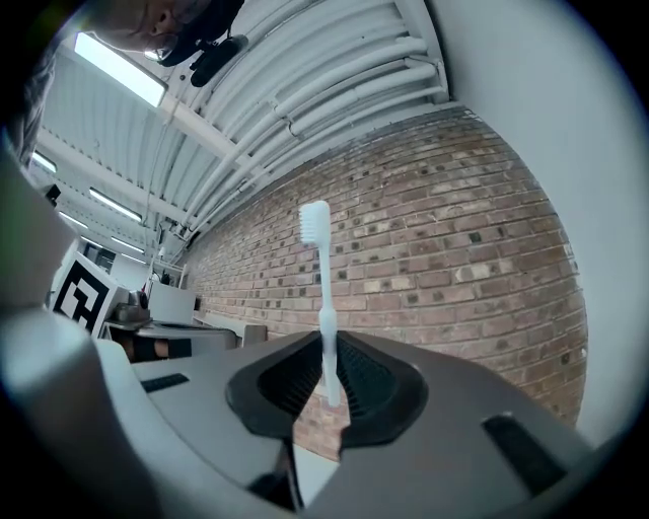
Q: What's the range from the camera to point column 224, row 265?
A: approximately 1.246 meters
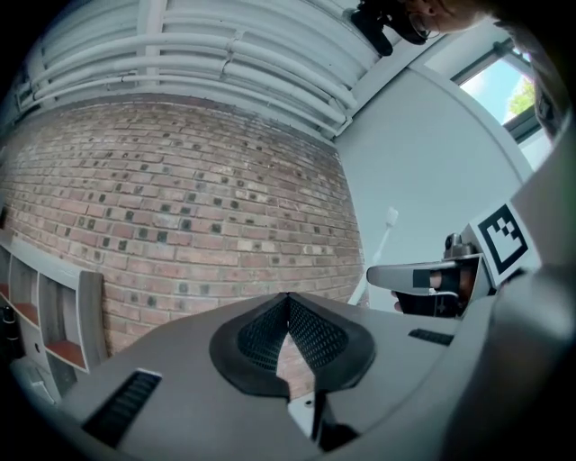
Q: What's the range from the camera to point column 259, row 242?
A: approximately 0.565 meters
